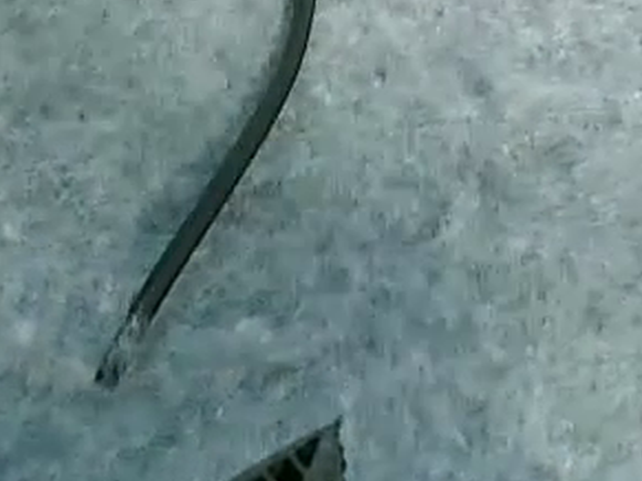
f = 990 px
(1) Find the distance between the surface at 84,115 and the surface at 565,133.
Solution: approximately 0.102m
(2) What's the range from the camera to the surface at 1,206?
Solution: approximately 0.216m
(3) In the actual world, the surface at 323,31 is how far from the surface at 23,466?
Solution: approximately 0.107m
